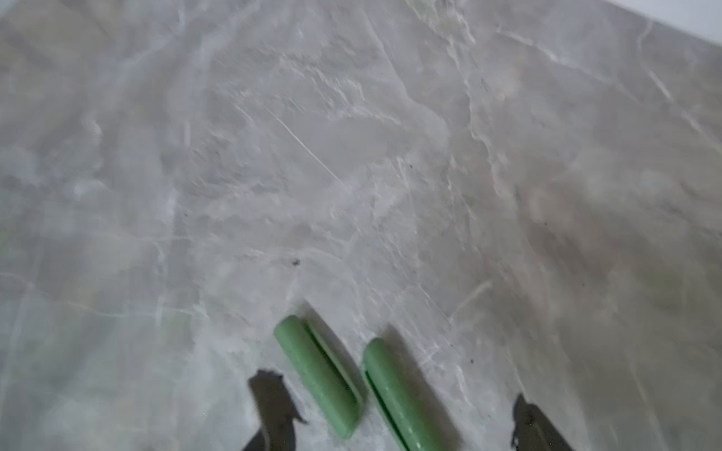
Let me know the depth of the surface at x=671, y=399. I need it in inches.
about 5.7 inches
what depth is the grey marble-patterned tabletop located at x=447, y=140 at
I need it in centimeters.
about 20.8 centimeters
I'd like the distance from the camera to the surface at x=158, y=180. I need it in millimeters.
about 257 millimeters
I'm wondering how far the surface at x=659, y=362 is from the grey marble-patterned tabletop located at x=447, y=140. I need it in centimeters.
about 13.9 centimeters
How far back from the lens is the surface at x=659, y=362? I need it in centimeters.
about 14.9 centimeters
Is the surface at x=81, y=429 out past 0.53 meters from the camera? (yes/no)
no
